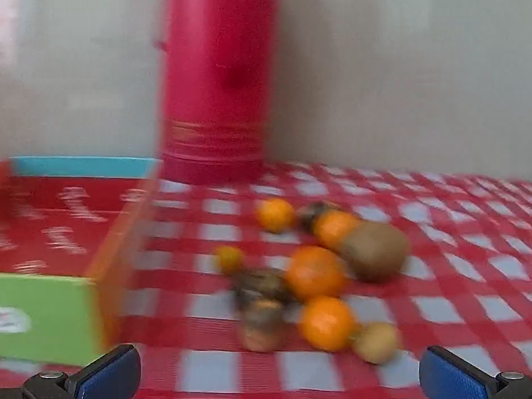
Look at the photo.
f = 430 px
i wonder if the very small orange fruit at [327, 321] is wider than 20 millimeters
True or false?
True.
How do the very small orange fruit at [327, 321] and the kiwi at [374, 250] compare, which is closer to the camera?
The very small orange fruit.
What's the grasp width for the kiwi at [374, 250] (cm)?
5.0 centimeters.
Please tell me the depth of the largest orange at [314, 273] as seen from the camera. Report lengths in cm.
27.9 centimeters.
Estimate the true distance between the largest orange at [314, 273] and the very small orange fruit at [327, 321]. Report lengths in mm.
42 millimeters.
